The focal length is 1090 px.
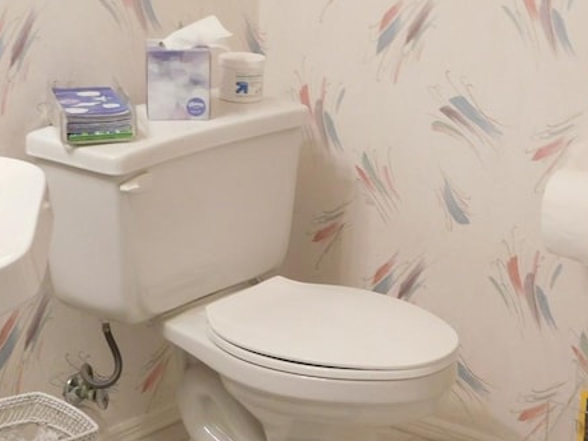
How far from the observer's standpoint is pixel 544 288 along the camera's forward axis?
2.14 m

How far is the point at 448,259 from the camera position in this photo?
2.27m

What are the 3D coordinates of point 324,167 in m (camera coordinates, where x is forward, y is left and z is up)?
(2.43, -0.07, 0.12)

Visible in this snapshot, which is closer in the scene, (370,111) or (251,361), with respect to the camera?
(251,361)

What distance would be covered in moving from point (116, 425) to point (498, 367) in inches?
32.0

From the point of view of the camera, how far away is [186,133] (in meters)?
1.98

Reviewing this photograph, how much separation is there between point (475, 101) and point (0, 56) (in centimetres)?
91

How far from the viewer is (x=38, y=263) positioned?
1183 millimetres

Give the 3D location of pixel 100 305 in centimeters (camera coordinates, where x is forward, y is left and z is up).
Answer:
(202, 35, -16)

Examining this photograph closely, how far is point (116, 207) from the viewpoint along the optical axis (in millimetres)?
1909

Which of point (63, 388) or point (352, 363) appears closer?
point (352, 363)

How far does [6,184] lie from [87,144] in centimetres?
51

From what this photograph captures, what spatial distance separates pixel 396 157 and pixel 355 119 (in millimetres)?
130

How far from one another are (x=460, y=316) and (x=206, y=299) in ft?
1.78

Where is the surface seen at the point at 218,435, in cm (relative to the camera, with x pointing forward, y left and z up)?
(216, 15, -42)

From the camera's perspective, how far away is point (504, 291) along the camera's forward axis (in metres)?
2.20

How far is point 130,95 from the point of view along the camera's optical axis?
87.9 inches

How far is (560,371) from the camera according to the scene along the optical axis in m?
2.15

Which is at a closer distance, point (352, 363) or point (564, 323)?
point (352, 363)

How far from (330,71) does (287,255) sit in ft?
1.49

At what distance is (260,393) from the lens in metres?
1.88
